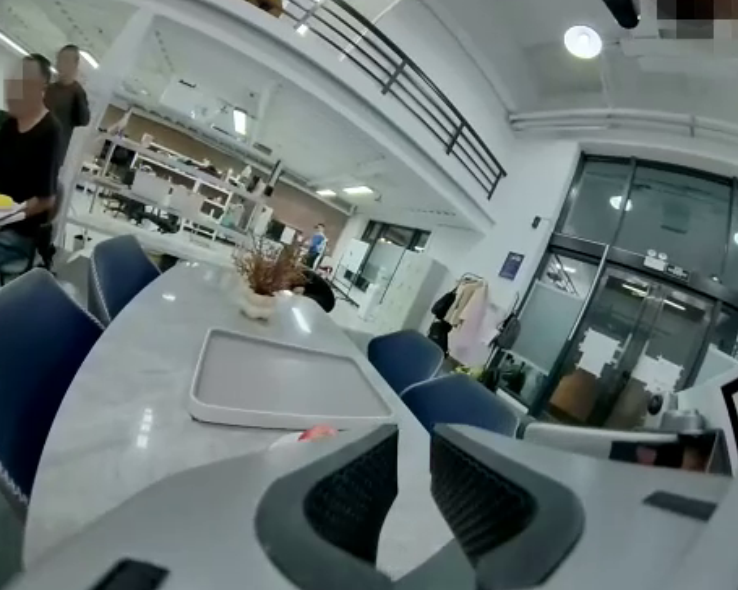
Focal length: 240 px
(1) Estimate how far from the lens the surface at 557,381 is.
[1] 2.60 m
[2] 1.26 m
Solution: 1
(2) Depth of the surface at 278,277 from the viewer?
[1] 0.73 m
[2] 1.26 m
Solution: 1
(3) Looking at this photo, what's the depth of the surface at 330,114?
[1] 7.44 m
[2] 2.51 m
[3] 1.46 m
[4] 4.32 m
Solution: 2
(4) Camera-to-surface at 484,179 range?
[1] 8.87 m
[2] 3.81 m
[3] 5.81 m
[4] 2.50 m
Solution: 2
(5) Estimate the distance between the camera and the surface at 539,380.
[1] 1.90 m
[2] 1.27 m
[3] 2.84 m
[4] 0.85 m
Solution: 3
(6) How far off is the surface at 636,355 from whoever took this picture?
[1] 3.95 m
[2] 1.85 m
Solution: 2
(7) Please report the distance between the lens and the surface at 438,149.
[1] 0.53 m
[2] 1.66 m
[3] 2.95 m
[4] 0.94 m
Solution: 3
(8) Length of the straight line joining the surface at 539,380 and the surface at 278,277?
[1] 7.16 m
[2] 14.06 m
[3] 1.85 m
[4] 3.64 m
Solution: 4
